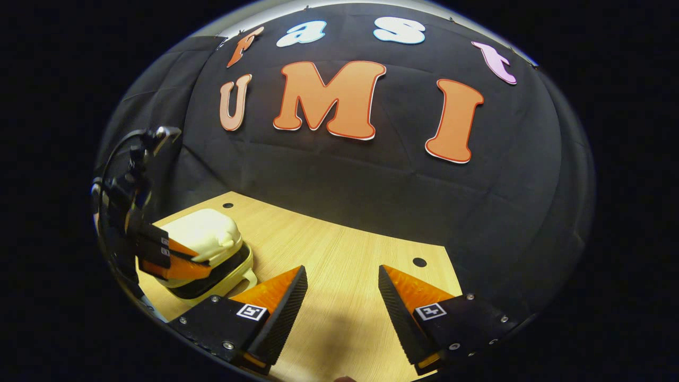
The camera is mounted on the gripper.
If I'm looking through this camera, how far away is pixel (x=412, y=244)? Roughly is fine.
Around 58 cm

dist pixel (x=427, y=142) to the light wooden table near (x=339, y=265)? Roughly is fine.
Around 47 cm

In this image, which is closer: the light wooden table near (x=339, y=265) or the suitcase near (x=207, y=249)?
The suitcase

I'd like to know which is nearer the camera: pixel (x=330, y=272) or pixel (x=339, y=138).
Pixel (x=330, y=272)

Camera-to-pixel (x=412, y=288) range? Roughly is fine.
Around 10 cm

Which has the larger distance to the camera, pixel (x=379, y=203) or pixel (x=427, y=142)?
Pixel (x=379, y=203)

